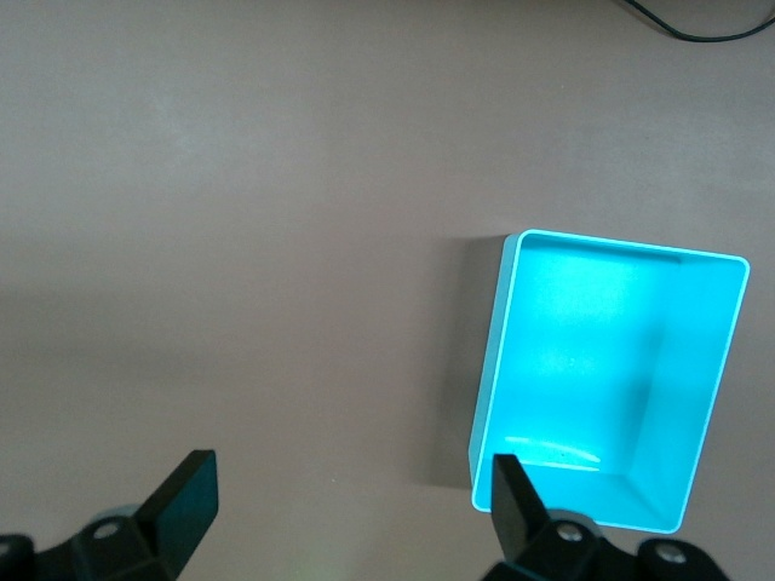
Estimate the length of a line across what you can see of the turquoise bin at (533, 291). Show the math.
True size ≈ 25.2 cm
Edges: (484, 362), (715, 402)
Size in pixels = √((715 - 484)² + (402 - 362)²) = 234 px
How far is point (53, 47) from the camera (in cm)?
54.1
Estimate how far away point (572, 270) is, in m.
0.578
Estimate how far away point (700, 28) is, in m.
0.525
